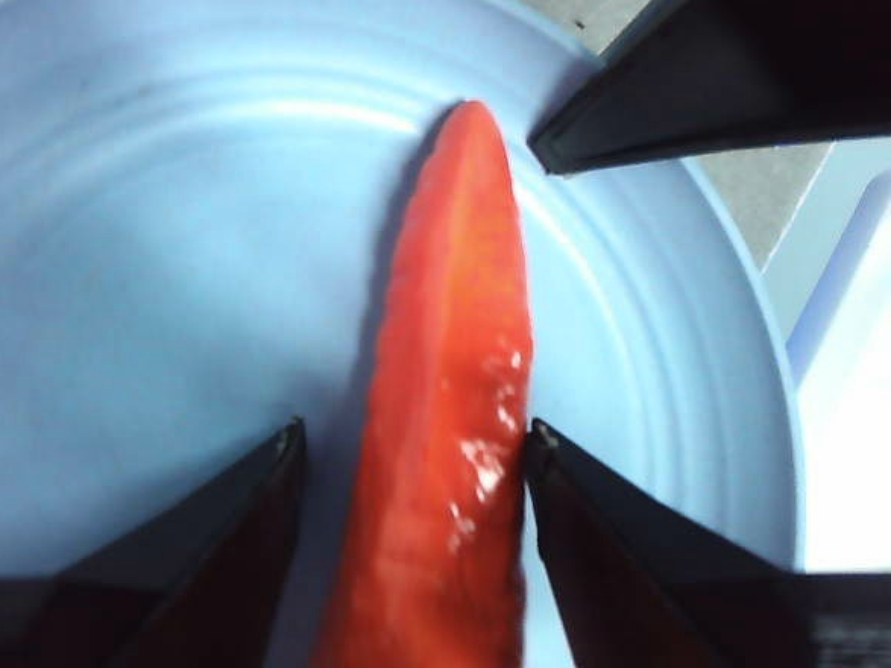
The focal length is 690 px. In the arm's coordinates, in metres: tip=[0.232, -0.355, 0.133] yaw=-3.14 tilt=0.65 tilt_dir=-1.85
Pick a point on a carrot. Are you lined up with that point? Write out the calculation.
Carrot: pixel (443, 439)
Where the gripper would land if it went straight down: (422, 470)
Error right in the image ≈ 0.002 m
Error up in the image ≈ 0.005 m
Image right, in the arm's axes = (cos(yaw), sin(yaw)) = (cos(-3.14), sin(-3.14)) = (-1.000, -0.002)
Image up, in the arm's axes = (-sin(yaw), cos(yaw)) = (0.002, -1.000)
Move = error right * image right + error up * image up = 0.002 * (-1.000, -0.002) + 0.005 * (0.002, -1.000) = (-0.002, -0.005) m
New position = tip + move = (0.232, -0.355) + (-0.002, -0.005) = (0.230, -0.360) m
Distance to move = sqrt((-0.002)^2 + (-0.005)^2) = 0.005 m
Lined up (within 0.02 m)? 0.005 < 0.02, so yes
